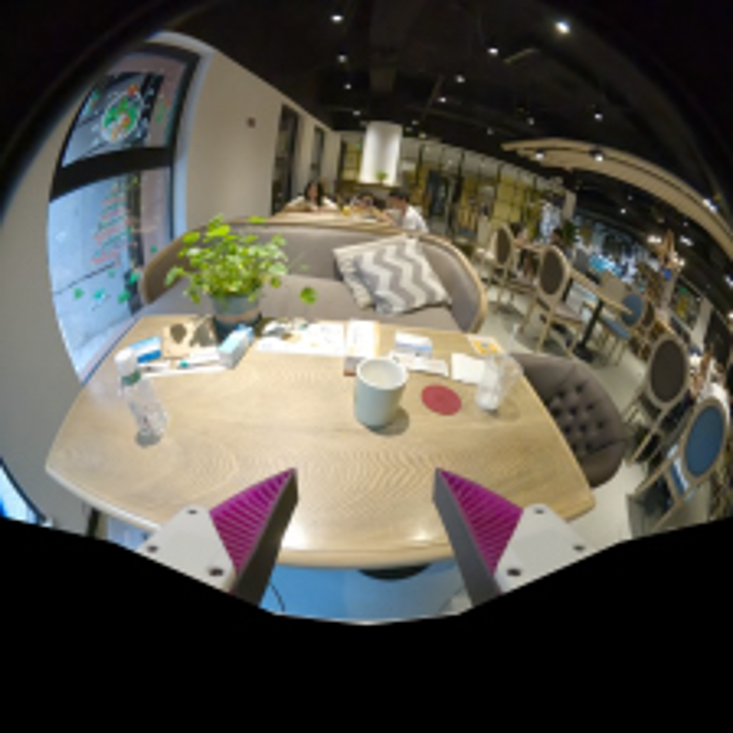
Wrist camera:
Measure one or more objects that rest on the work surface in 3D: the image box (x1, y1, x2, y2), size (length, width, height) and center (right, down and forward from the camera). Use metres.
- white ceramic mug: [353, 357, 409, 429]; [0.088, 0.084, 0.096]; [0.021, 0.048, 0.501] m

